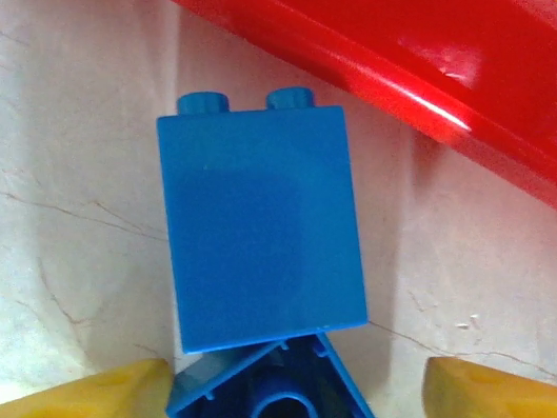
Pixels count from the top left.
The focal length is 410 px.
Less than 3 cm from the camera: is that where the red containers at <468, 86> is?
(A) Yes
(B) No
B
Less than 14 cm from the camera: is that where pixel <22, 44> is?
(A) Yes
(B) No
A
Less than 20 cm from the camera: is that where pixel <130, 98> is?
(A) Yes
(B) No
A
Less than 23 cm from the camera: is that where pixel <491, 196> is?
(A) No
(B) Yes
B
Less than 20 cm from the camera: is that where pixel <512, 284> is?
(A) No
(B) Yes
B
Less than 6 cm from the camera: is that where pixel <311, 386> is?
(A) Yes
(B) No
B
